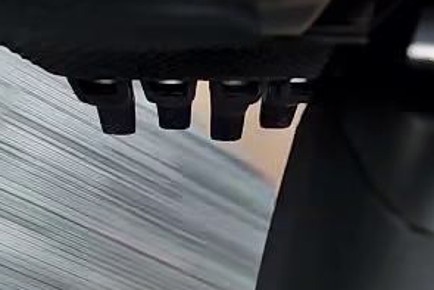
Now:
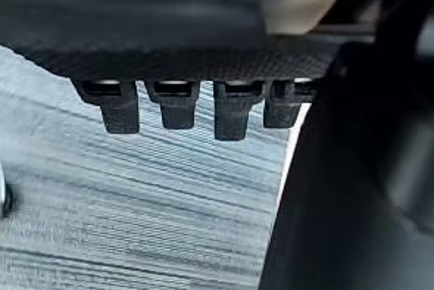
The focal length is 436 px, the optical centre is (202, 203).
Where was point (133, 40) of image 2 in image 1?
on the gripper
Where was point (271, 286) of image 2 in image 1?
on the gripper
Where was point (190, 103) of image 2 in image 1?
on the gripper
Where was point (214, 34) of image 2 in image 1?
on the gripper
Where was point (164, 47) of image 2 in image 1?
on the gripper
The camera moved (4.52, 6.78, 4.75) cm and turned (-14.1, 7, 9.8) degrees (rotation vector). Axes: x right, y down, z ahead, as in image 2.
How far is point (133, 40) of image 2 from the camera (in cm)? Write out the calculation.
In image 1: it moves with the camera, so can't triangulate
Depth ≈ 6.4 cm
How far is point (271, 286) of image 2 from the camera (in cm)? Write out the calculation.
In image 1: it moves with the camera, so can't triangulate
Depth ≈ 6.5 cm
